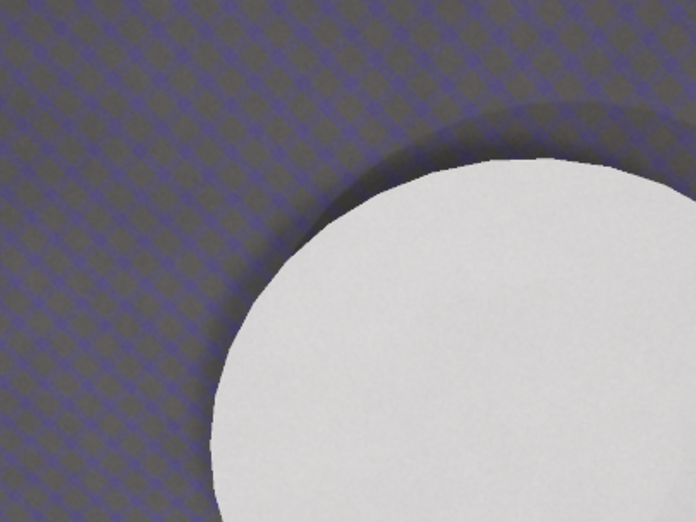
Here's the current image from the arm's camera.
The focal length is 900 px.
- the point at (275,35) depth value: 33.6 cm
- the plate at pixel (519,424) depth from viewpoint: 36.9 cm
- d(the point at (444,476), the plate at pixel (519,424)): 3.9 cm
